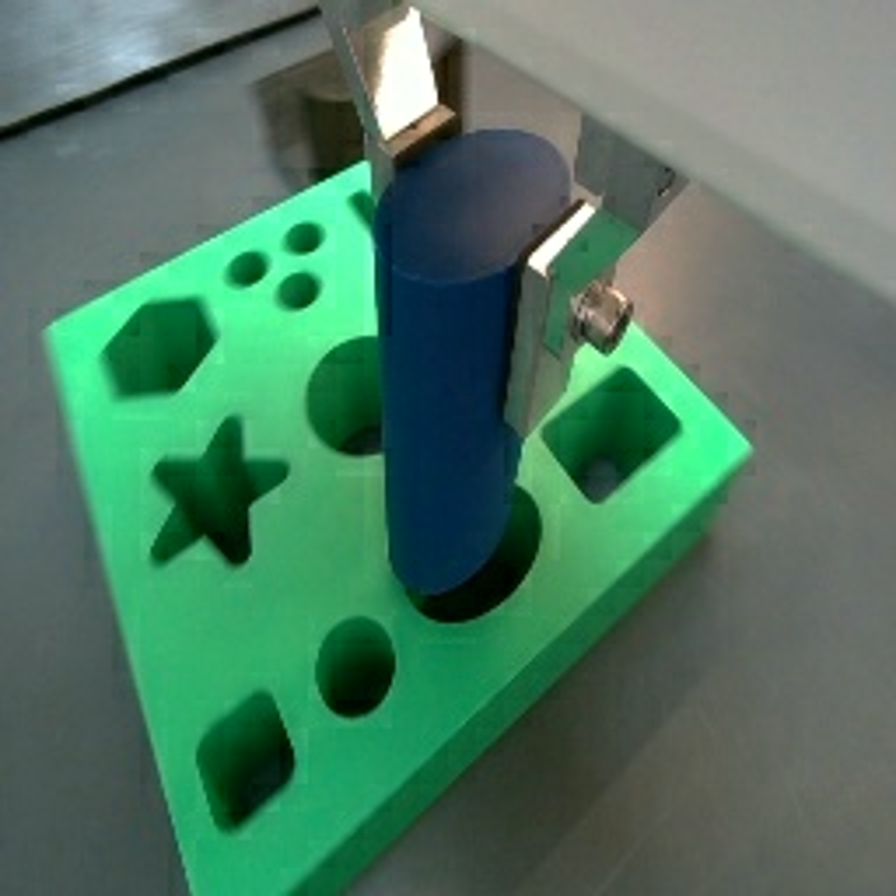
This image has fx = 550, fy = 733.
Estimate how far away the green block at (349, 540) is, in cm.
22.8
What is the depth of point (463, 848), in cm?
20.1
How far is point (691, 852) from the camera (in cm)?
19.9
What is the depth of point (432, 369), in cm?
12.5
